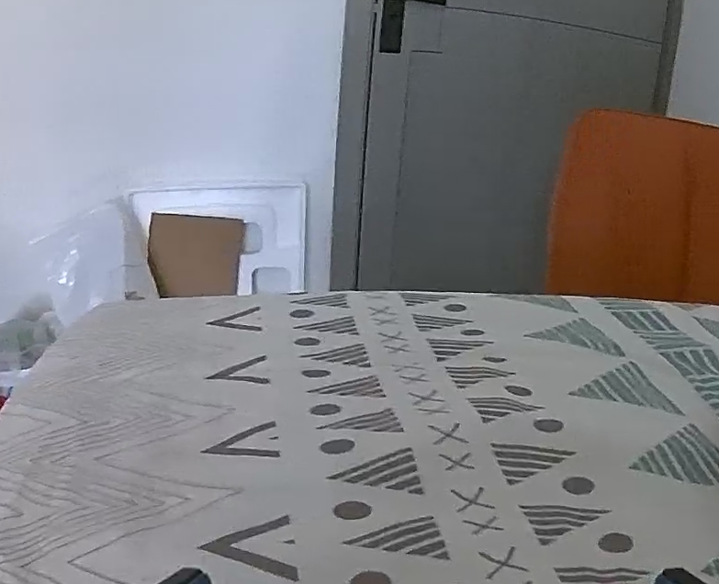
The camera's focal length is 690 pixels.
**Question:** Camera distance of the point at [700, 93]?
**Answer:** 5.1 feet

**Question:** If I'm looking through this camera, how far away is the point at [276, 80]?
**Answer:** 5.3 feet

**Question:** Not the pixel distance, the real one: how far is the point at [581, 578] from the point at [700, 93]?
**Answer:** 5.3 feet

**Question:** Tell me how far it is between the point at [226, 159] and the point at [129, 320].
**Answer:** 4.0 feet

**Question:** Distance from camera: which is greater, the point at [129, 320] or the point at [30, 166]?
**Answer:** the point at [30, 166]

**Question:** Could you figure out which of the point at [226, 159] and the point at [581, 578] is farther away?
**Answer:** the point at [226, 159]

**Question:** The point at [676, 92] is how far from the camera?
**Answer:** 5.5 feet

